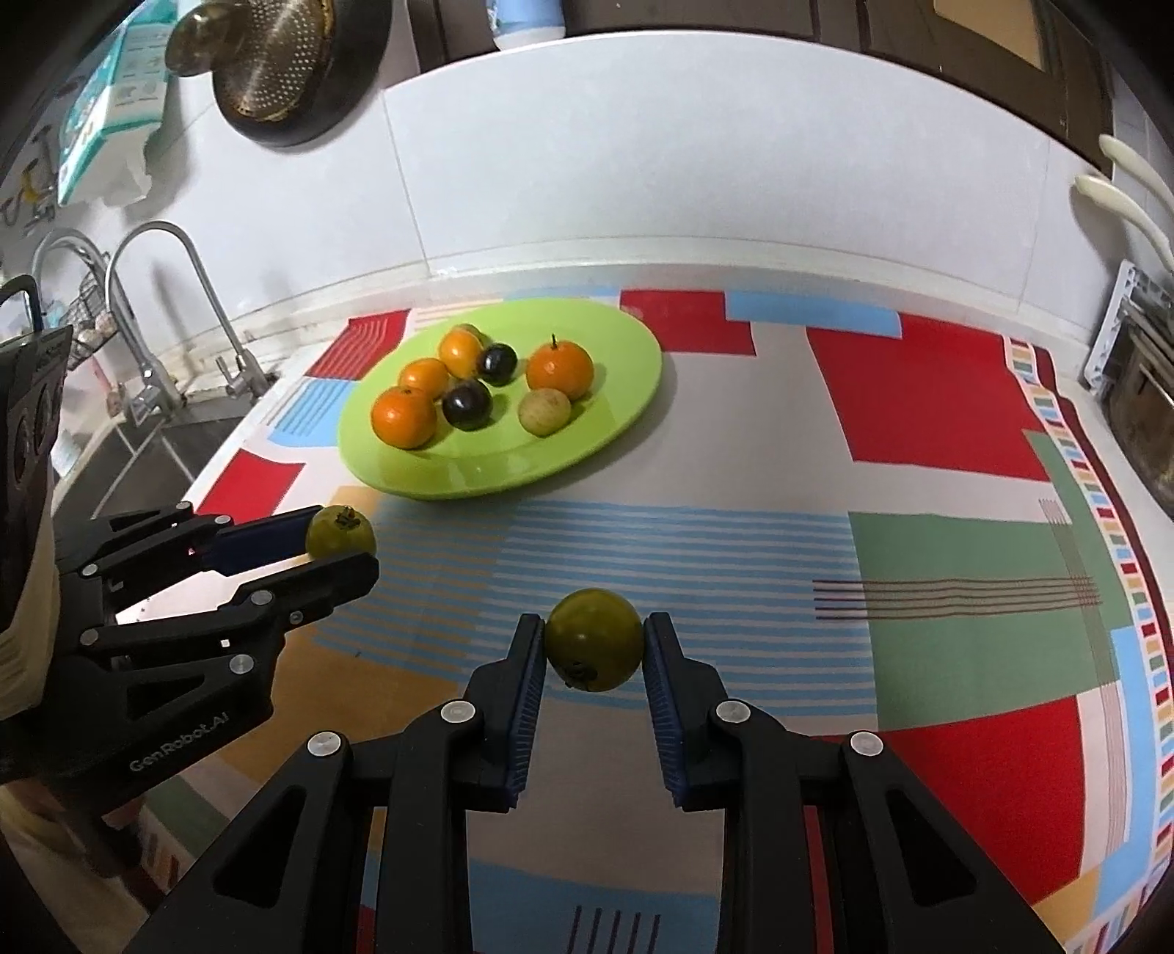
Question: Looking at the picture, what's the actual width of the yellow-green fruit @ column 593, row 637 (cm)?
Answer: 2.5 centimeters

Question: What distance is the faucet @ column 250, row 379 from the camera at?
A: 71.0 centimeters
B: 37.8 centimeters
Answer: B

